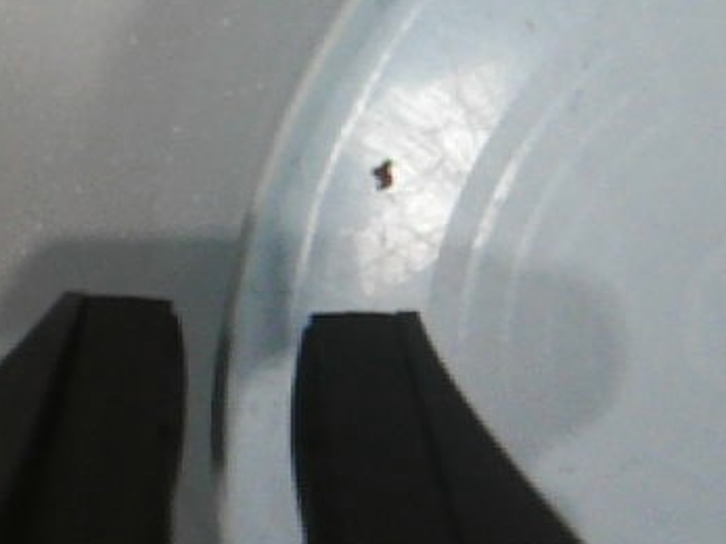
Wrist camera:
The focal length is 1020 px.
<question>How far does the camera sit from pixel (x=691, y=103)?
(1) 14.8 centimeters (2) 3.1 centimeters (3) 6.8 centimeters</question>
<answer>1</answer>
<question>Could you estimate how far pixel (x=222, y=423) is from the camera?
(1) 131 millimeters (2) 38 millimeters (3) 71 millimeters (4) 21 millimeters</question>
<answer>1</answer>
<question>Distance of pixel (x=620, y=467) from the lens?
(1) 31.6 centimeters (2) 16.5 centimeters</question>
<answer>2</answer>
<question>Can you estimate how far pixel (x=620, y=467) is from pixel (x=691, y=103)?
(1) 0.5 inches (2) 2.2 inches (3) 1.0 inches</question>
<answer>2</answer>
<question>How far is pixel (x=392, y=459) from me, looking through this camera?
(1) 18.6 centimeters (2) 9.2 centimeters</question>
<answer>2</answer>
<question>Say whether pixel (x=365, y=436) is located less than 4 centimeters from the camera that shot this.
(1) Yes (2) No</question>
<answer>2</answer>
